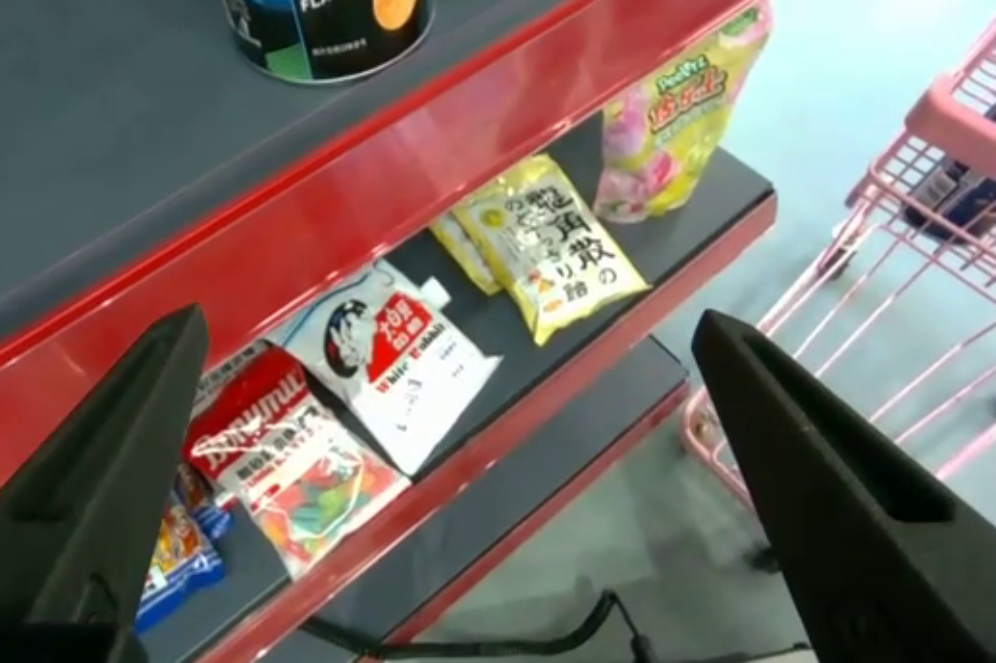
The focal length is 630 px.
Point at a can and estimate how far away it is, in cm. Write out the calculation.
Location: (316, 41)
Opposite edges: (235, 41), (419, 41)
Size in the image = 419 - 235 = 184 px
Real size ≈ 5.6 cm
Distance from the camera = focal length * real size / size in the image = 630 * 5.6 / 184 = 19.2 cm
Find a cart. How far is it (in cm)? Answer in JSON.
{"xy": [912, 353], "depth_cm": 110.5}
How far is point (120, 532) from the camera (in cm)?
8.6
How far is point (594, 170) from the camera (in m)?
0.664
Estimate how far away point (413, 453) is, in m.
0.560
